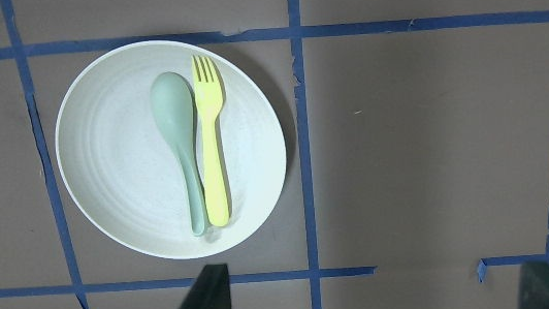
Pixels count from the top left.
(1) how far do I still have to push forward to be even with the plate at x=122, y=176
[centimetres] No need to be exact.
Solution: approximately 28 centimetres
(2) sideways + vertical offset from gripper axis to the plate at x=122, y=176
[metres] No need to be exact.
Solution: left 0.22 metres, down 0.04 metres
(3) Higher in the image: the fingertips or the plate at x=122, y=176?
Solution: the plate at x=122, y=176
